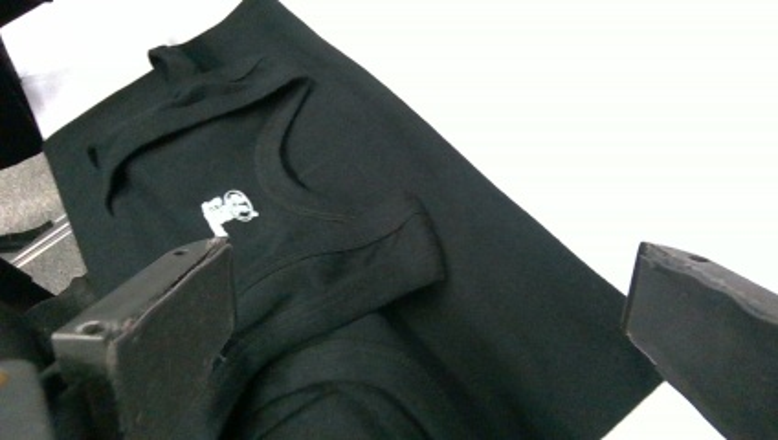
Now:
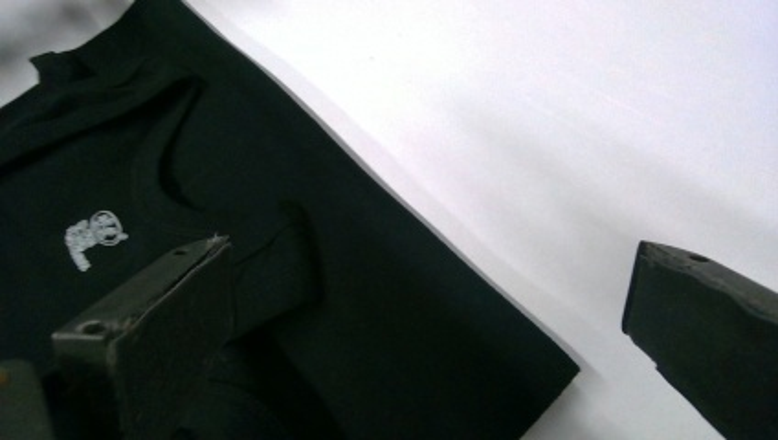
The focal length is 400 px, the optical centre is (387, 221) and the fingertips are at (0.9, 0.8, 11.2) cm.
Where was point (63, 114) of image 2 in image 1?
[193, 103]
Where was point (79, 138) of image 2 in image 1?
[207, 124]
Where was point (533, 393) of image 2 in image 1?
[644, 369]
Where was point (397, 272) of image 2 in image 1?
[510, 258]
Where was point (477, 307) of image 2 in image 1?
[585, 291]
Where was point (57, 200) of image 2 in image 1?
[192, 178]
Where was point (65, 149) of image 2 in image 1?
[194, 133]
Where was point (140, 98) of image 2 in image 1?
[260, 92]
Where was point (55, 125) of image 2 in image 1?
[188, 112]
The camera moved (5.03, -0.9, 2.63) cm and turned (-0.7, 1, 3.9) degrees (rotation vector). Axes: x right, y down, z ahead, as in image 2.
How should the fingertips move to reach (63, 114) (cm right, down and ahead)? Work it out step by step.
Same point in image 1: (193, 103)
Lens distortion: small
Without the rotation = (193, 103) rotated by (0.7, -1, -3.9) degrees = (176, 110)
Shift in x = 176 - 63 = 113 px
Pixels from centre = 176 - 387 = -211 px
Depth = (focal length × move right - pixels from centre × move ahead) / shift = (400 × 5.03 - (-211) × 2.63) / 113 = (2012 - (-554.93)) / 113 = 2566.93 / 113 = 22.7 cm
Right of the camera ≈ -18.6 cm
Down from the camera ≈ -6.2 cm
Offset = (right, down, depth) - fingertips = (-18.6, -6.2, 22.7) - (0.9, 0.8, 11.2) = (-19.5, -7.0, 11.5) cm
Between the fingers? no
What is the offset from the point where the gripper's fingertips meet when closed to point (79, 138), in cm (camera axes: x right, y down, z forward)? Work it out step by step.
Same point in image 1: (207, 124)
Lens distortion: small
Without the rotation = (207, 124) rotated by (0.7, -1, -3.9) degrees = (192, 131)
Shift in x = 192 - 79 = 113 px
Pixels from centre = 192 - 387 = -195 px
Depth = (focal length × move right - pixels from centre × move ahead) / shift = (400 × 5.03 - (-195) × 2.63) / 113 = (2012 - (-512.85)) / 113 = 2524.85 / 113 = 22.3 cm
Right of the camera ≈ -17.4 cm
Down from the camera ≈ -4.7 cm
Offset = (right, down, depth) - fingertips = (-17.4, -4.7, 22.3) - (0.9, 0.8, 11.2) = (-18.3, -5.5, 11.1) cm
Between the fingers? no
